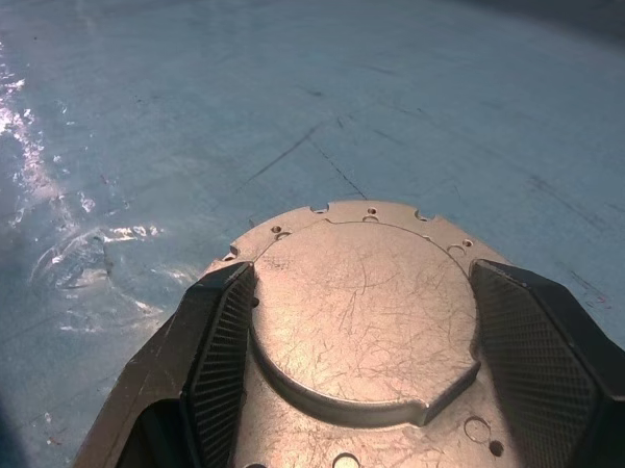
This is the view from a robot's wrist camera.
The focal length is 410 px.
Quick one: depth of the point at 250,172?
8.2 in
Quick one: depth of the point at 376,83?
11.2 in
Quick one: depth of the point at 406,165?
8.4 in
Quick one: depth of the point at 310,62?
12.1 in
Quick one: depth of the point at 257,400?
3.4 in
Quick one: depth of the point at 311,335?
3.6 in
